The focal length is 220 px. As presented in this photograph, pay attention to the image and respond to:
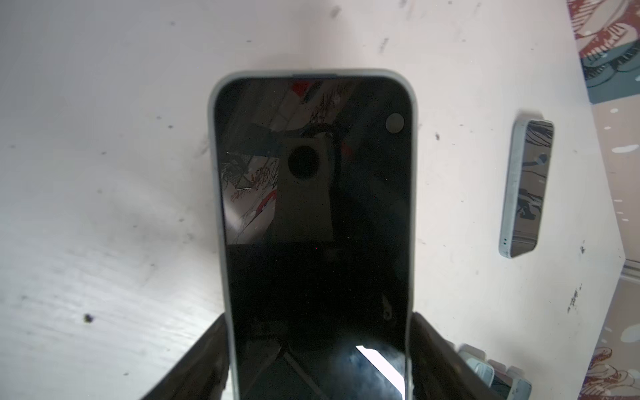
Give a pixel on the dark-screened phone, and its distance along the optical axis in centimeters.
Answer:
(313, 214), 8.0 centimeters

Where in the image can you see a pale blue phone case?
(216, 176)

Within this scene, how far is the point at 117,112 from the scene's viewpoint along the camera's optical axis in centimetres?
9.6

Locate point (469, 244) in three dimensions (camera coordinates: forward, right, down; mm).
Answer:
(235, 157, 48)

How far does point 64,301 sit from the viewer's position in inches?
3.75

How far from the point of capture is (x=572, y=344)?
45.9 cm

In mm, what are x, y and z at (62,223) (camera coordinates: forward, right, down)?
(92, -105, 11)

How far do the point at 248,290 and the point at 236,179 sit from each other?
0.038 metres

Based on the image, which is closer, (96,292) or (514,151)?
(96,292)

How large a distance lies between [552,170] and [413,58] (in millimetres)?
296

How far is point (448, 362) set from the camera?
2.62 inches

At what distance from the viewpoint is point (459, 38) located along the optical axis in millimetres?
189

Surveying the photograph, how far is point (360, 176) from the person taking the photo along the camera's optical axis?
3.12 inches

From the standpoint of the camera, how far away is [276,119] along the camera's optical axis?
75 millimetres

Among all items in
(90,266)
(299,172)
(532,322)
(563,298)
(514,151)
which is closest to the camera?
(299,172)

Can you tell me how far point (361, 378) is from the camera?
8.8cm

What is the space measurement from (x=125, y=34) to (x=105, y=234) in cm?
8.0

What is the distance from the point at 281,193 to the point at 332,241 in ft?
0.080

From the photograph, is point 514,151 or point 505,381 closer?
point 514,151
